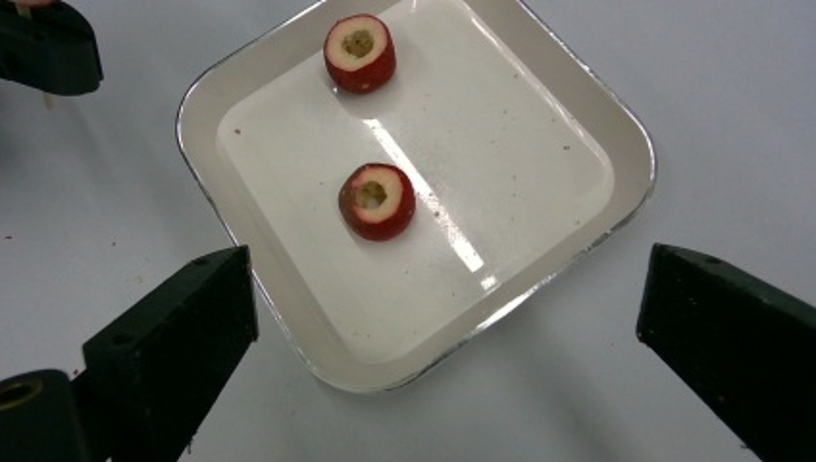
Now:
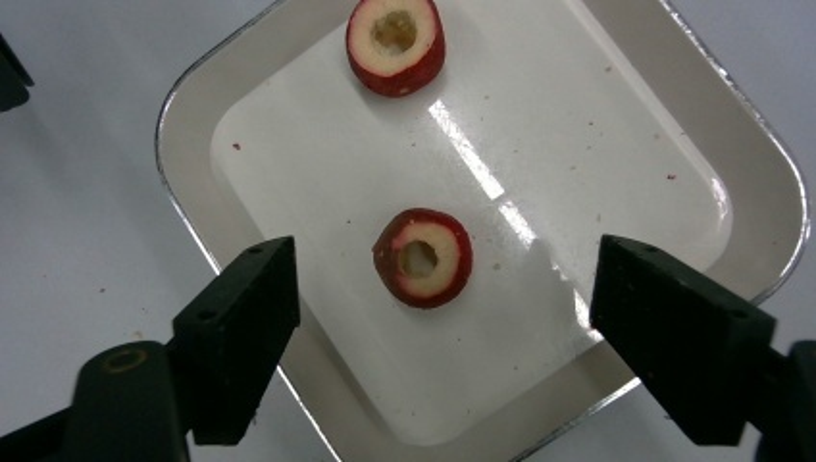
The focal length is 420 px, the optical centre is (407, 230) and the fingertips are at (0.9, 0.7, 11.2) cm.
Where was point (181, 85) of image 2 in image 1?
[201, 80]
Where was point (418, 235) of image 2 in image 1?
[371, 177]
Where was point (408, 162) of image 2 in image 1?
[369, 139]
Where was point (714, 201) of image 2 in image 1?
[599, 164]
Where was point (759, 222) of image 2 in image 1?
[628, 173]
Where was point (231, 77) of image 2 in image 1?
[238, 81]
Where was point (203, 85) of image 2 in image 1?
[216, 85]
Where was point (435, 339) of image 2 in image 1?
[386, 270]
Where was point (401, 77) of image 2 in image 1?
[362, 73]
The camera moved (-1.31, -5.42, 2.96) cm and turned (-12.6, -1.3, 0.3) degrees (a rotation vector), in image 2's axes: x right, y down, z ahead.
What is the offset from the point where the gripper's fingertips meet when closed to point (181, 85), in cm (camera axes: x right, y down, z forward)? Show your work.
Same point in image 1: (201, 80)
Lens distortion: small
With the camera's turn undone = (201, 80) rotated by (12.6, 1.3, -0.3) degrees = (189, -31)
Disparity in y = -31 - 85 = -116 px
Pixels from centre = -31 - 230 = -261 px
Depth = (focal length * move down - pixels from centre * move ahead) / disparity = (420 * (-5.42) - (-261) * 2.96) / (-116) = (-2276.4 - (-772.56)) / (-116) = -1503.84 / (-116) = 13.0 cm
Right of the camera = (x - centre x) * depth / focal length = (181 - 407) * 13.0 / 420 = -7.0 cm
Down from the camera = (y - centre y) * depth / focal length = (85 - 230) * 13.0 / 420 = -4.5 cm
Offset = (right, down, depth) - fingertips = (-7.0, -4.5, 13.0) - (0.9, 0.7, 11.2) = (-7.9, -5.2, 1.8) cm
Would the fingertips close on that exact spot? no
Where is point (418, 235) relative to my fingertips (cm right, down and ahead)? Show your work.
Same point in image 1: (371, 177)
Lens distortion: small
With the camera's turn undone = (371, 177) rotated by (12.6, 1.3, -0.3) degrees = (378, 79)
Disparity in y = 79 - 235 = -156 px
Pixels from centre = 79 - 230 = -151 px
Depth = (focal length * move down - pixels from centre * move ahead) / disparity = (420 * (-5.42) - (-151) * 2.96) / (-156) = (-2276.4 - (-446.96)) / (-156) = -1829.44 / (-156) = 11.7 cm
Right of the camera = (x - centre x) * depth / focal length = (418 - 407) * 11.7 / 420 = 0.3 cm
Down from the camera = (y - centre y) * depth / focal length = (235 - 230) * 11.7 / 420 = 0.1 cm
Offset = (right, down, depth) - fingertips = (0.3, 0.1, 11.7) - (0.9, 0.7, 11.2) = (-0.6, -0.6, 0.5) cm
Would the fingertips close on that exact spot? maybe
